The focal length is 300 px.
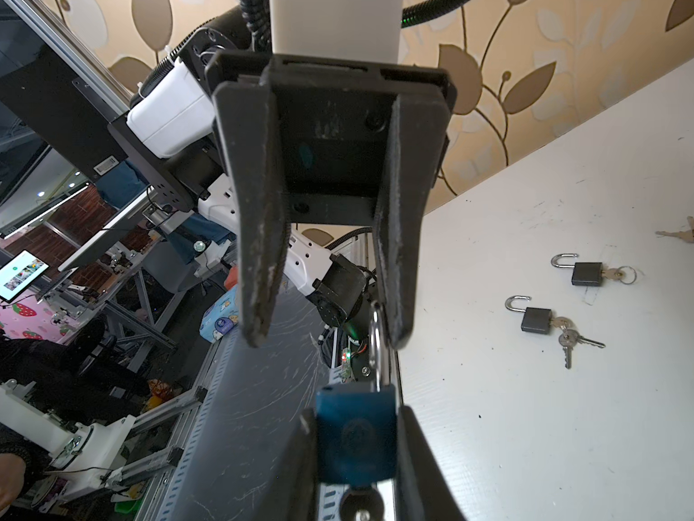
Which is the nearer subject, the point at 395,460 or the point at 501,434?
the point at 395,460

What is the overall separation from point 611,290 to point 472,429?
0.225 metres

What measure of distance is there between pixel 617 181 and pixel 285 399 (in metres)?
0.637

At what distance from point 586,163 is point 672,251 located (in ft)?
0.707

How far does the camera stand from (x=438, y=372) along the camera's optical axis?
421mm

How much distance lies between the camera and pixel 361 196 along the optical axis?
0.478 feet

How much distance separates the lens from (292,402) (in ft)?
1.811

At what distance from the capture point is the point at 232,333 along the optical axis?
0.885 m

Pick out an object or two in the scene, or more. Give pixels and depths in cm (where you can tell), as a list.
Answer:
- silver key (362,508): 6.3 cm
- dark grey padlock (537,319): 37.0 cm
- silver shackle (377,336)
- small blue metal padlock (354,433): 8.4 cm

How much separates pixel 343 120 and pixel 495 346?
0.372 m

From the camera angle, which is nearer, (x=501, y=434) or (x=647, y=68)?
(x=501, y=434)

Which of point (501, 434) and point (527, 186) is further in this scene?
point (527, 186)

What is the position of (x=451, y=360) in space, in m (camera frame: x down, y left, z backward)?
(0.129, -0.145, -0.420)

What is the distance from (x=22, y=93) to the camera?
65.1 centimetres

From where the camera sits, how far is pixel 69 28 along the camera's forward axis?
1.905ft

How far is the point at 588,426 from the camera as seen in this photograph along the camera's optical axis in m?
0.288

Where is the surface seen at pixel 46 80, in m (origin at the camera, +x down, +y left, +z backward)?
(-0.364, 0.648, -0.669)

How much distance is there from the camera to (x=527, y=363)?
1.174ft
